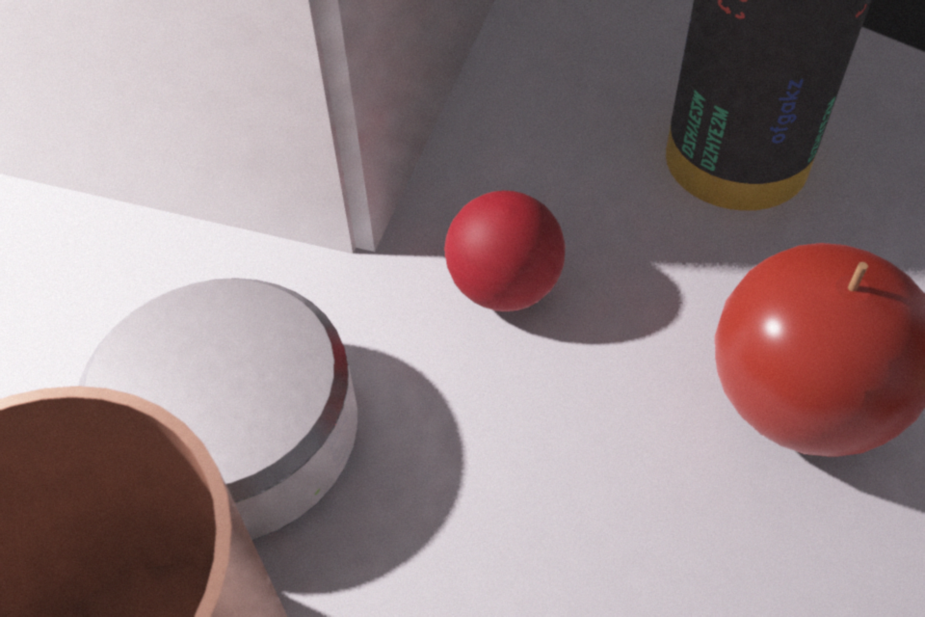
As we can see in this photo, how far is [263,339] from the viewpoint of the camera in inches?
12.34

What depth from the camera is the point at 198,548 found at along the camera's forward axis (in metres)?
0.288

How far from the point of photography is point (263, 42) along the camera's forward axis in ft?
1.010

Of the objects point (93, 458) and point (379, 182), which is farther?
point (379, 182)

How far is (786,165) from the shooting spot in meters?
0.371

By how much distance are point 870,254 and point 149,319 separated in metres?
0.227

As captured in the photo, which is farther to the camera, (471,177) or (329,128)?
(471,177)

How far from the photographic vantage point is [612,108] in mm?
427

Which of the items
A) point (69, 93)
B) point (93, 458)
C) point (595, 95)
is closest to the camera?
point (93, 458)

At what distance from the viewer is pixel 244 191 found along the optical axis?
370 mm

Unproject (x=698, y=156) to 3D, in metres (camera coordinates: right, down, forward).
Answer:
(0.090, -0.058, 0.379)

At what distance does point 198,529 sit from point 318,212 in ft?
0.443

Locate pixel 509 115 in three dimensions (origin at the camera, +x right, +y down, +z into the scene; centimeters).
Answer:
(2.0, -8.3, 42.6)

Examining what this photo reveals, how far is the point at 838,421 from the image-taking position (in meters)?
0.285

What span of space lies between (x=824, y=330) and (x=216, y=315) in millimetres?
187

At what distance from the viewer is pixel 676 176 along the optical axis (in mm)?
398

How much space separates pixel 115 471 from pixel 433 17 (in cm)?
21.8
